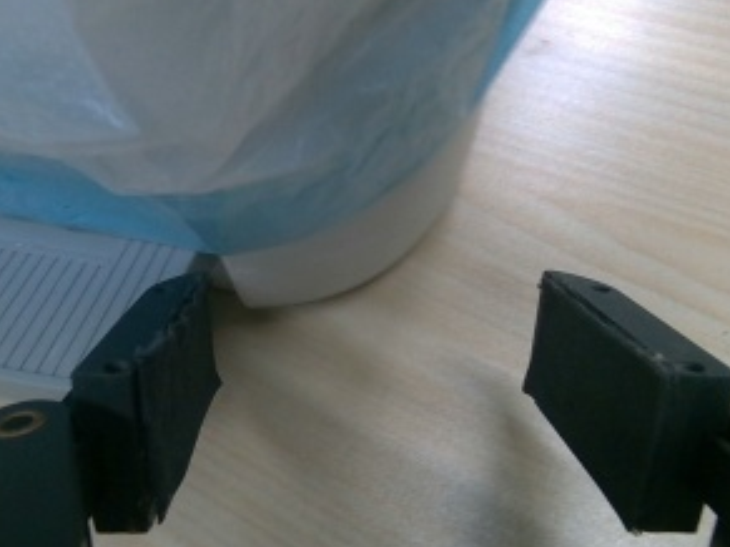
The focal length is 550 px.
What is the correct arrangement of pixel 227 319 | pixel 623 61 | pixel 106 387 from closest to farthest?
pixel 106 387 < pixel 227 319 < pixel 623 61

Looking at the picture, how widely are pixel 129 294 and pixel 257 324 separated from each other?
4.7 cm

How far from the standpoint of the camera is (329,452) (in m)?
0.115

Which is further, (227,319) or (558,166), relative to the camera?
(558,166)

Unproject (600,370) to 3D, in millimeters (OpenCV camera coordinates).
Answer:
(33, 13, 79)

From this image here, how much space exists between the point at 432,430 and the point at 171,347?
0.065 meters

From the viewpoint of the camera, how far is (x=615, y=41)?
19.2 cm

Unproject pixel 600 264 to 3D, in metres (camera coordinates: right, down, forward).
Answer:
(0.059, -0.002, 0.142)

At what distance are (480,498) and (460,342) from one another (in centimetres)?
3.4

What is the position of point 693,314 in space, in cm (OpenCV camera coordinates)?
(7.7, 1.0, 13.5)

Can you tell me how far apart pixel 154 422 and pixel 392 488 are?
0.199ft

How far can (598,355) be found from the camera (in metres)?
0.079

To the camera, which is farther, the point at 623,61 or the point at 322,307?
the point at 623,61

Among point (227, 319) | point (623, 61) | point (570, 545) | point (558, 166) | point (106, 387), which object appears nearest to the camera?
point (106, 387)

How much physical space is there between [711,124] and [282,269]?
13.8 centimetres

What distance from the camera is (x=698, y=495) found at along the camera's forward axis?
0.071m

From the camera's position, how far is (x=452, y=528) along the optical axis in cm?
10.8

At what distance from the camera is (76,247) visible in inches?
4.17

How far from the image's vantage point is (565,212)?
0.151 metres

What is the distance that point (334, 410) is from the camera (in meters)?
0.120

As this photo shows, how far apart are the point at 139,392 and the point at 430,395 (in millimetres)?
73

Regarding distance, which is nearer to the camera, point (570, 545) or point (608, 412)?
point (608, 412)

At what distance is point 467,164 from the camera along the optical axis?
0.524 feet
